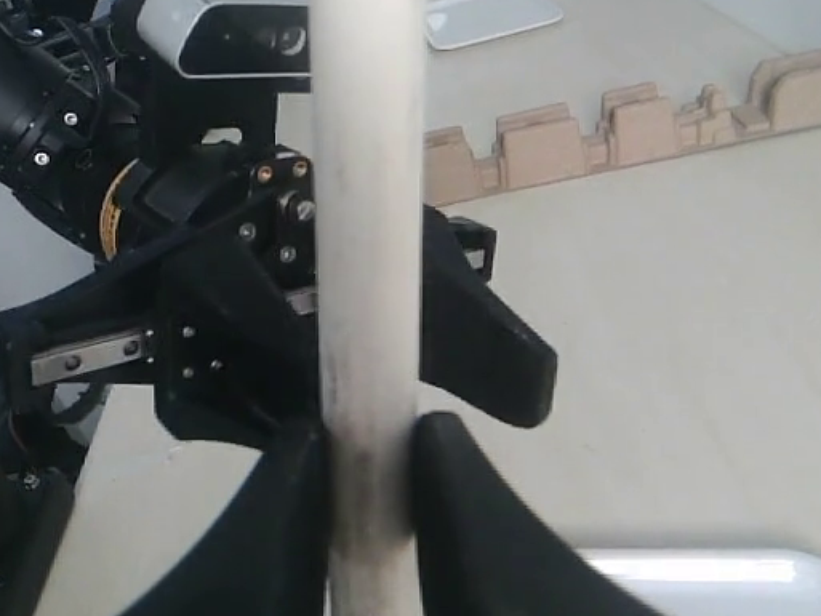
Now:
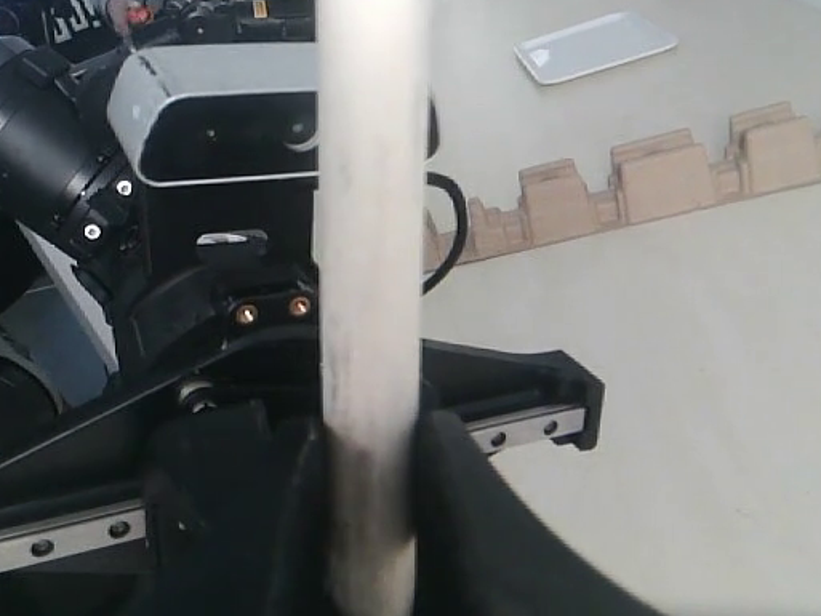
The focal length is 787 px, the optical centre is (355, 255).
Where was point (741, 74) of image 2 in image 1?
[617, 51]
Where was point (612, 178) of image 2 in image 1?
[495, 146]
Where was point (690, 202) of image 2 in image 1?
[564, 171]
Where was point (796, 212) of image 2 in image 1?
[653, 183]
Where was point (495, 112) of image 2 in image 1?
hidden
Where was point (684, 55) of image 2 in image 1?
[568, 29]
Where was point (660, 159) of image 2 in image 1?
[538, 130]
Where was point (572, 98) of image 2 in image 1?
[464, 65]
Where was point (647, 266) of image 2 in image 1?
[522, 229]
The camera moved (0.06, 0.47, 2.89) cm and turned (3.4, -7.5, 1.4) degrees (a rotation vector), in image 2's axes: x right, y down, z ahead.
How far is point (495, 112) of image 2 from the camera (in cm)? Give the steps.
Same point in image 1: hidden, so can't triangulate
Depth by eye: about 106.1 cm
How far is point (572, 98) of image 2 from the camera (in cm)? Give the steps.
Same point in image 1: (464, 65)
Lens distortion: small
Corrected for the turn = (464, 65) rotated by (-3.4, 7.5, -1.4) degrees = (565, 106)
Disparity in y = 106 - 98 = 8 px, too small to triangulate
Depth by eye: about 101.9 cm
